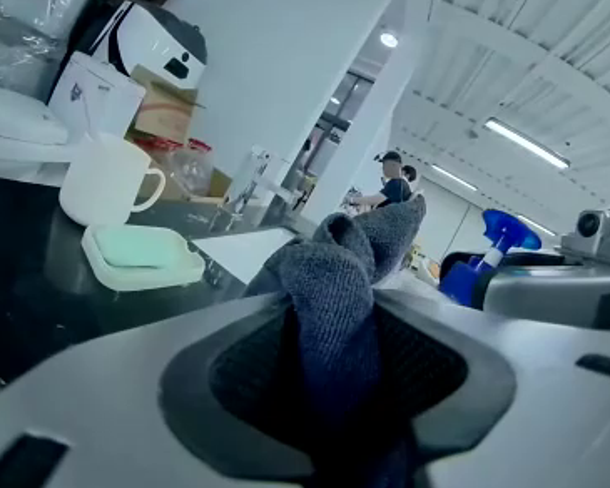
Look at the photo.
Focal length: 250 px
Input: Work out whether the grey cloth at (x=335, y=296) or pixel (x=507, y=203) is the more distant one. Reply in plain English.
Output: Between the grey cloth at (x=335, y=296) and pixel (x=507, y=203), the one lying at greater depth is pixel (x=507, y=203).
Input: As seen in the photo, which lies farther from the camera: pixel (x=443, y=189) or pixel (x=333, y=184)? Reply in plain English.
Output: In terms of distance to the camera, between pixel (x=443, y=189) and pixel (x=333, y=184) the larger belongs to pixel (x=443, y=189).
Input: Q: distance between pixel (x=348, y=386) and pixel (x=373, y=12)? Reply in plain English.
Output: From pixel (x=348, y=386) to pixel (x=373, y=12) it is 5.4 feet.
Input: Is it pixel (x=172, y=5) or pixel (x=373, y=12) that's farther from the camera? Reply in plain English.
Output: Of pixel (x=172, y=5) and pixel (x=373, y=12), the more remote from the camera is pixel (x=172, y=5).
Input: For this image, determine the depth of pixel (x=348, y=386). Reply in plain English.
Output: From the viewpoint of this photo, pixel (x=348, y=386) is 0.3 feet away.
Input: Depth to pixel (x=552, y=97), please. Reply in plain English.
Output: Pixel (x=552, y=97) appears at a camera distance of 4.9 feet.
